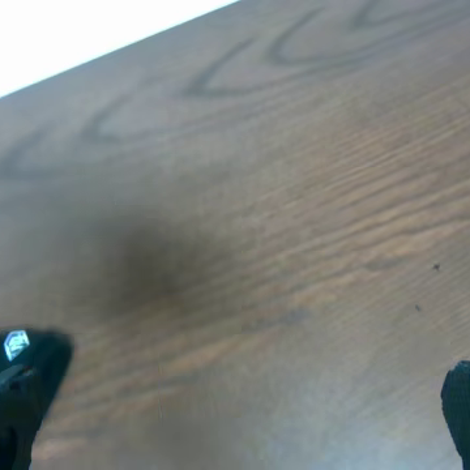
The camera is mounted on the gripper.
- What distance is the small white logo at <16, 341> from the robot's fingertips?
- The straight-line distance between the gripper tips and the small white logo at <16, 341> is 0.273 m.
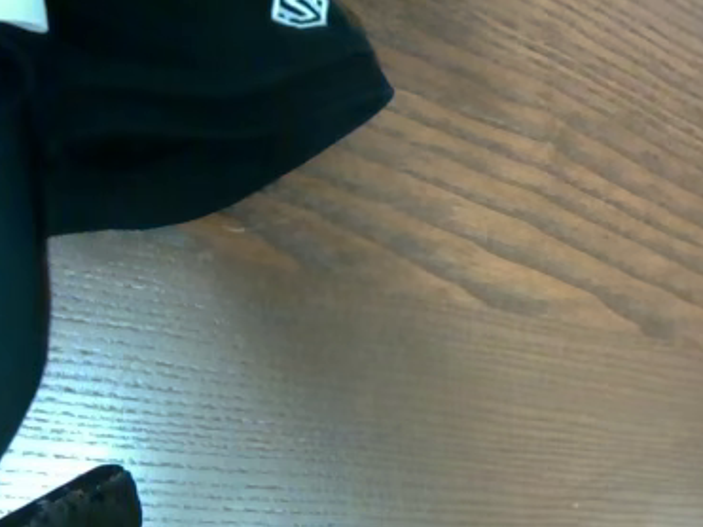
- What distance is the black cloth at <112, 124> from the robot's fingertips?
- The straight-line distance between the gripper tips and the black cloth at <112, 124> is 0.137 m.
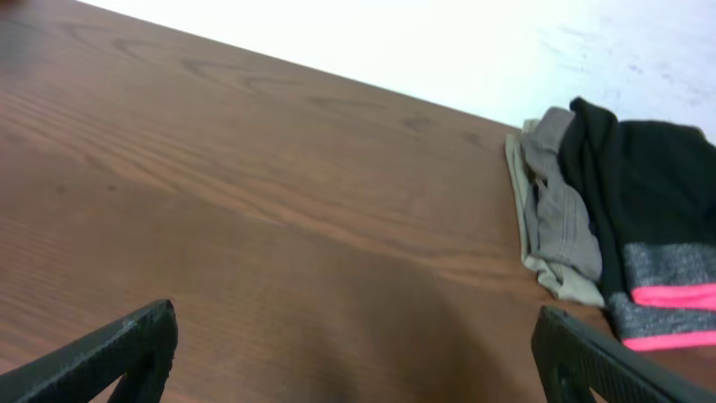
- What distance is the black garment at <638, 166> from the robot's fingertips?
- The straight-line distance between the gripper tips and the black garment at <638, 166> is 0.425 m.
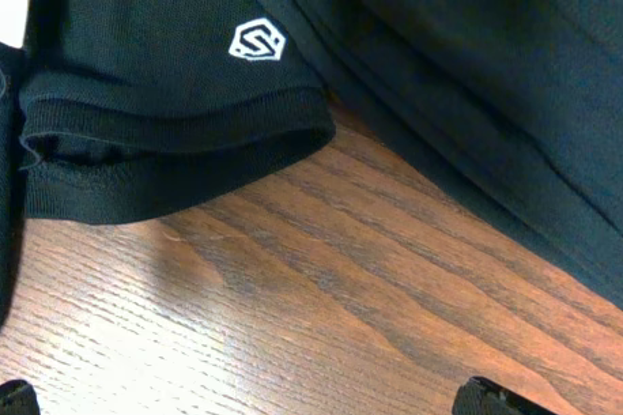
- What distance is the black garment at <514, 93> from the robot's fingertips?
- The straight-line distance between the gripper tips and the black garment at <514, 93> is 0.143 m.
